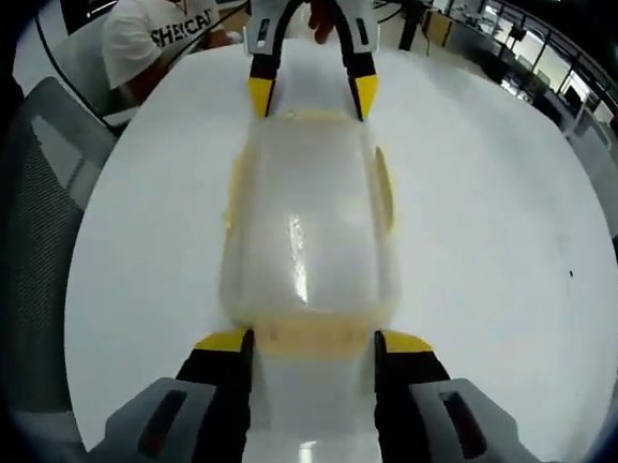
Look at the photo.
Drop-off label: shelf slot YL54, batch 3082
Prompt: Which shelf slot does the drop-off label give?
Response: YL54

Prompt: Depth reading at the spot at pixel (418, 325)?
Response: 12.6 cm.

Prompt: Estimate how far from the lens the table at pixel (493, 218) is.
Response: 16.4 cm.

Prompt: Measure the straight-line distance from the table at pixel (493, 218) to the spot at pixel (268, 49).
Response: 25.0 cm.

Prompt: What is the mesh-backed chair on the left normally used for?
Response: Sitting on

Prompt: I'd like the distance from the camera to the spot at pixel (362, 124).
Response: 20.3 cm.

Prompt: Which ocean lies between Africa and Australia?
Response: The Indian Ocean lies between Africa and Australia.

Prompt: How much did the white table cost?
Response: Can't tell from the photo

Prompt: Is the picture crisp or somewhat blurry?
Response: Somewhat blurry

